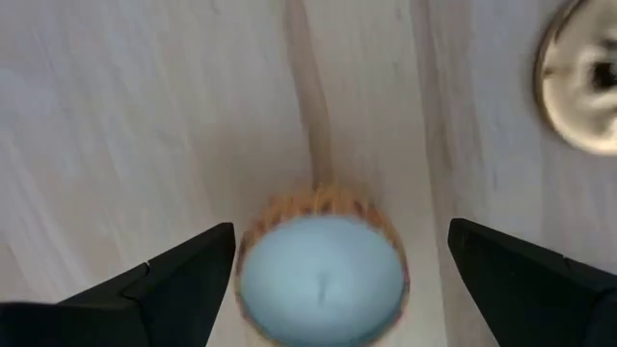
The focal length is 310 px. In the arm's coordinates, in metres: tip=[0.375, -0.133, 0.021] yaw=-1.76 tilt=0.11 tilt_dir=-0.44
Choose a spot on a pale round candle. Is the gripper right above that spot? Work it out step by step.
Pale round candle: pixel (321, 280)
Where the gripper would land: (339, 231)
Offset right in the image: about -0.006 m
Offset up in the image: about -0.015 m
Image right, in the arm's axes = (cos(yaw), sin(yaw)) = (cos(-1.76), sin(-1.76)) = (-0.188, -0.982)
Image up, in the arm's axes = (-sin(yaw), cos(yaw)) = (0.982, -0.188)
Move = offset right * image right + offset up * image up = -0.006 * (-0.188, -0.982) + (-0.015) * (0.982, -0.188) = (-0.014, 0.009) m
Target = tip + move = (0.375, -0.133) + (-0.014, 0.009) = (0.361, -0.124) m
Length of the move = sqrt((-0.014)^2 + 0.009^2) = 0.017 m
Lined up (within 0.02 m)? 0.017 < 0.02, so yes
